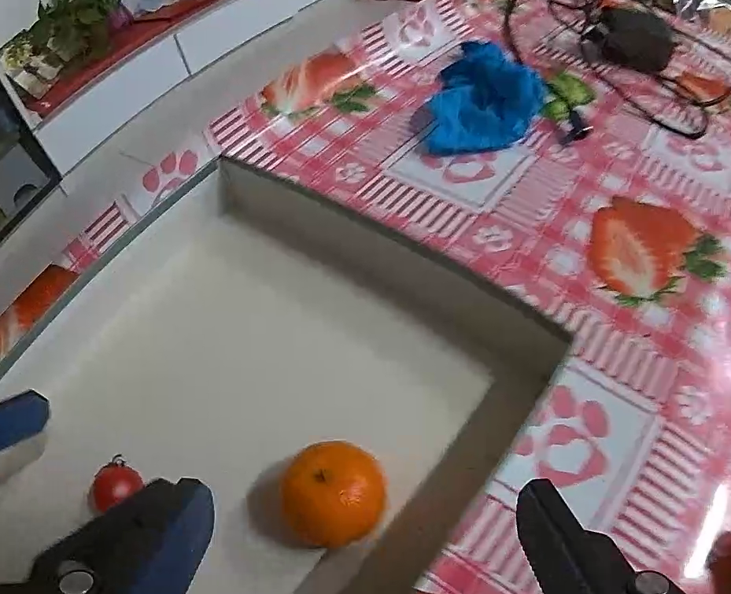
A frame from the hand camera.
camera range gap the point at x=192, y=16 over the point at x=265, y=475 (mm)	1166
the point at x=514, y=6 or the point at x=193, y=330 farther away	point at x=514, y=6
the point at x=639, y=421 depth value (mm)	173
